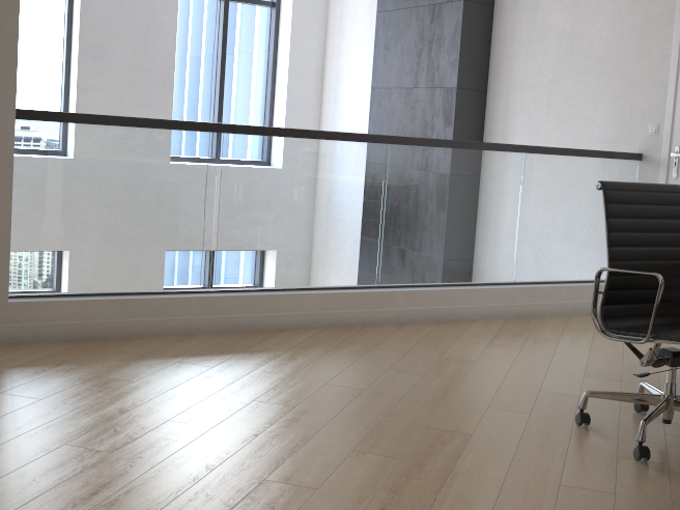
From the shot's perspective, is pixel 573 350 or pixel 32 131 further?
pixel 573 350

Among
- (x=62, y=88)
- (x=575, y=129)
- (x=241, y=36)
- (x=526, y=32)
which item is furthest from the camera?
(x=241, y=36)

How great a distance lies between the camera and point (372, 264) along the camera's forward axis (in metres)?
5.39

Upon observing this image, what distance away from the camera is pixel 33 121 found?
4426 mm

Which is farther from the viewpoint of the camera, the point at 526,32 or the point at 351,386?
the point at 526,32

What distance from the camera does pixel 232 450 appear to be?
10.6ft

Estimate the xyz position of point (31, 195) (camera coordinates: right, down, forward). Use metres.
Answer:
(-1.47, -0.29, 4.48)

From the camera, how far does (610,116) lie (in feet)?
21.3

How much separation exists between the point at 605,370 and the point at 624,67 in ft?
8.72

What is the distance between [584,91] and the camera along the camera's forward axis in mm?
6718

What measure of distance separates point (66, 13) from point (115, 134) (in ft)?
18.5

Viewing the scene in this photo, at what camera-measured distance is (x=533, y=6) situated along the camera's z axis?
7.23 meters

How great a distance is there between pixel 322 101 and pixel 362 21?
3.95 feet

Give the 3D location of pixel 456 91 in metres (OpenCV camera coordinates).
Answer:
(0.98, -1.38, 7.66)

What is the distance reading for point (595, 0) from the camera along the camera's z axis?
260 inches

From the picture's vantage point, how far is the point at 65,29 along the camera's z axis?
9.66 meters

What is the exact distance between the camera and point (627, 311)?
3.62 m

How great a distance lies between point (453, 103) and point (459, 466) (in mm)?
4978

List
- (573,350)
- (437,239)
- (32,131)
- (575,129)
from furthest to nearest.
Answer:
(575,129) > (437,239) > (573,350) > (32,131)

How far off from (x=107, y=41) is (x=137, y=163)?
529 cm

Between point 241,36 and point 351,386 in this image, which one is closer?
point 351,386

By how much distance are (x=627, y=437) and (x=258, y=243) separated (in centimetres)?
228

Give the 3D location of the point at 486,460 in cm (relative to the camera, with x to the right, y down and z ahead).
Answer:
(52, 72, 325)
